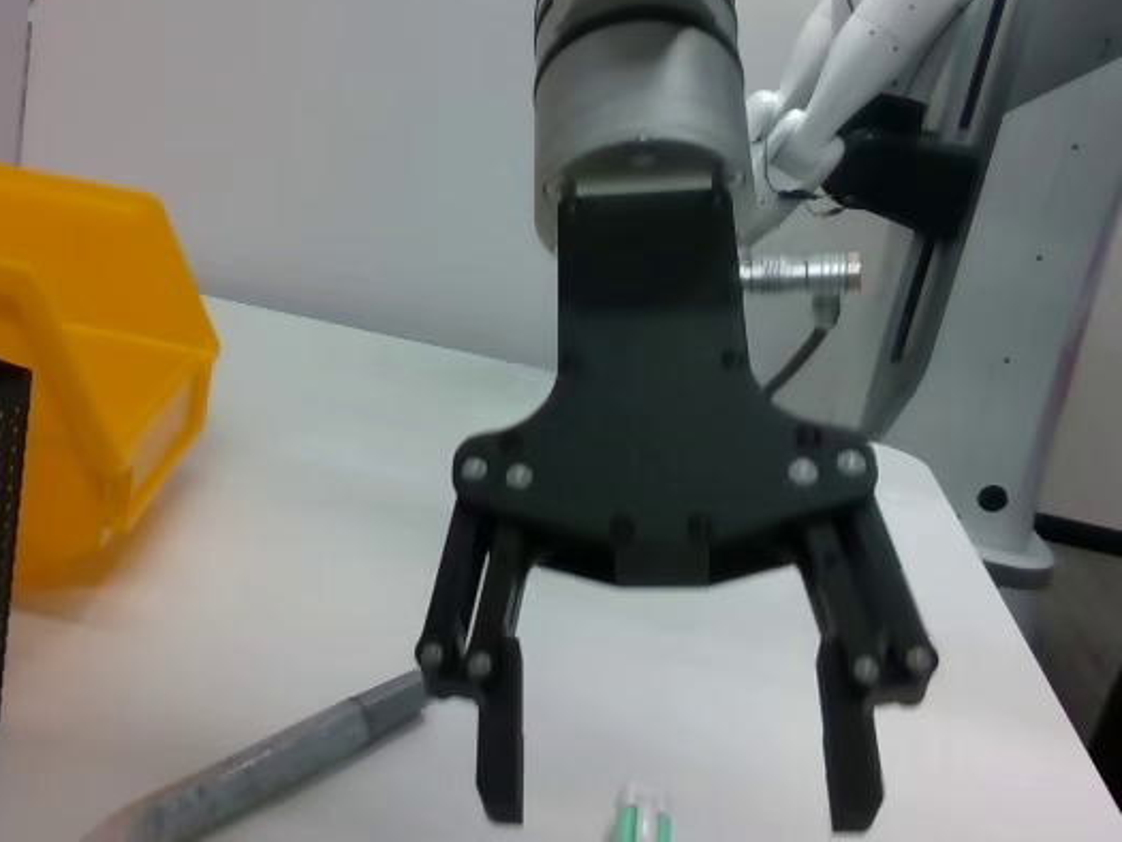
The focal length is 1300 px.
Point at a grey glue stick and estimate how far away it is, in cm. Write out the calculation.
Position in the image: (278, 761)
Opposite edges: (248, 748), (273, 800)
Size in the image = sqrt((273 - 248)**2 + (800 - 748)**2) = 58 px
True size ~ 1.6 cm
Distance = focal length * true size / size in the image = 1300 * 1.6 / 58 = 35.9 cm
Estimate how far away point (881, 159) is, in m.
1.866
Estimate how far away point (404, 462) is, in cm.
62.3
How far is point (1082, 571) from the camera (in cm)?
232.7
